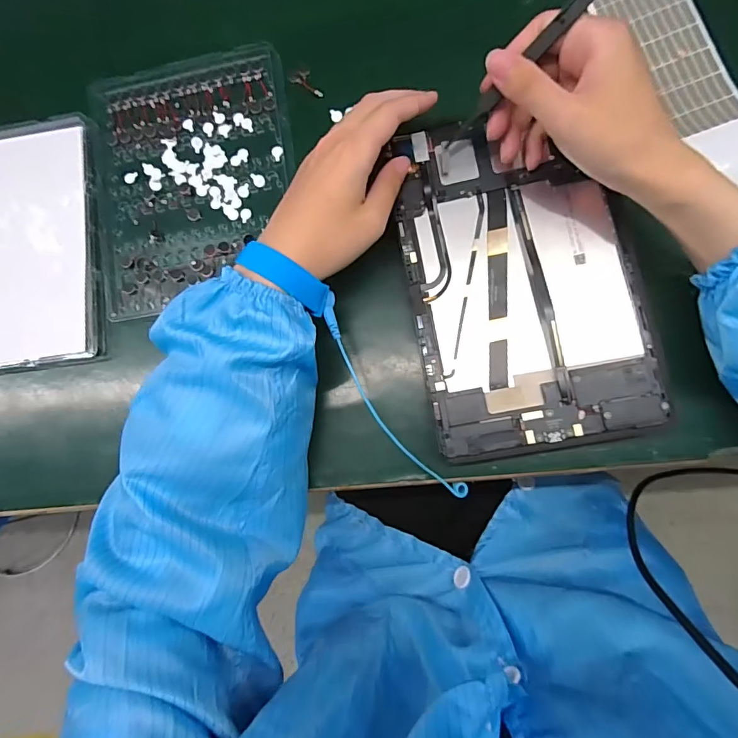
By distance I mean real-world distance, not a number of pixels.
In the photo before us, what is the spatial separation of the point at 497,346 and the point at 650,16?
28.7cm

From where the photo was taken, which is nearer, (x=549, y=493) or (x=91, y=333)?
(x=91, y=333)

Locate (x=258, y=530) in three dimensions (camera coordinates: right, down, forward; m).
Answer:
(-0.078, 0.115, 0.311)

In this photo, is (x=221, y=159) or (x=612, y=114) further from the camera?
(x=221, y=159)

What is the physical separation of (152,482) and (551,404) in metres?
0.26

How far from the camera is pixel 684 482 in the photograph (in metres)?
0.95

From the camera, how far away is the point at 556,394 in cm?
29.2

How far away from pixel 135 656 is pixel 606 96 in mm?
412

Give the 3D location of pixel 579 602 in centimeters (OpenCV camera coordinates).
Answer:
(15.0, 16.7, 31.4)

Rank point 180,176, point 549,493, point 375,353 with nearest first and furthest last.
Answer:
point 375,353, point 180,176, point 549,493

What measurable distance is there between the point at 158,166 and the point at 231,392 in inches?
9.46

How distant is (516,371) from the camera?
0.30 metres

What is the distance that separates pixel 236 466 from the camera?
0.28m

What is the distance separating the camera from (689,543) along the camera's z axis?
3.142 feet

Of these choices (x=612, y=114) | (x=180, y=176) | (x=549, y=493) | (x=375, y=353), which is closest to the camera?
(x=612, y=114)

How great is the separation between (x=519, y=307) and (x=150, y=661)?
1.023ft

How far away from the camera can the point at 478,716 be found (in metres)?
0.21

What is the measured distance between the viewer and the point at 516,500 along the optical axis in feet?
1.50

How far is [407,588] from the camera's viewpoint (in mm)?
442

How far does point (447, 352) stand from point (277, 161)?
0.705ft

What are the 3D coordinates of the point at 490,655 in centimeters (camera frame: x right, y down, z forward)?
(8.5, 20.0, 30.7)

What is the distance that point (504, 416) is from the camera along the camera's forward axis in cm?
29.7

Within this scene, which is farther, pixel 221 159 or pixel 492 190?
pixel 221 159
